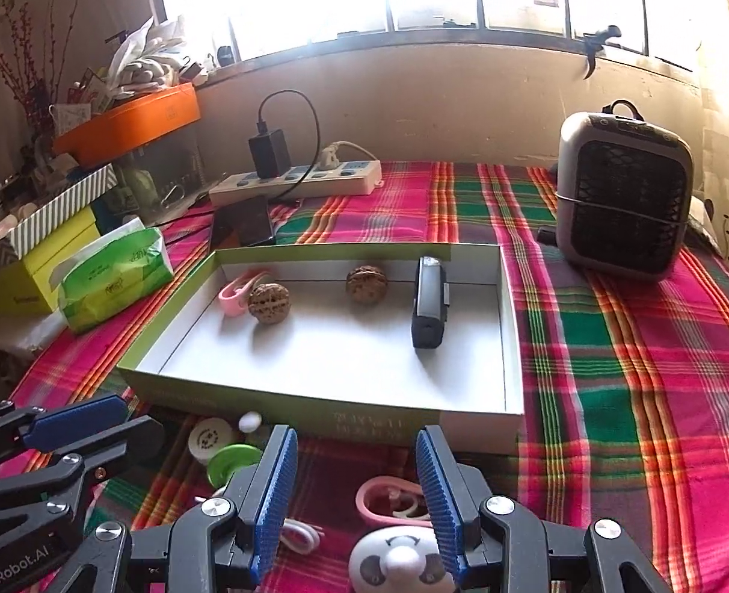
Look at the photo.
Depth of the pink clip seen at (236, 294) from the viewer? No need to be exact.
28 centimetres
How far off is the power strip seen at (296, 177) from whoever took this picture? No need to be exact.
49 centimetres
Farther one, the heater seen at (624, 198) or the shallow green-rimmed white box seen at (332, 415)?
the heater
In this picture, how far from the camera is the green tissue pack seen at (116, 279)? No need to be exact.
31 centimetres
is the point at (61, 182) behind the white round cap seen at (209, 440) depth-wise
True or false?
true
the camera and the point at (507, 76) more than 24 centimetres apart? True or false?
true
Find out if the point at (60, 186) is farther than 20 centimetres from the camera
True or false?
true
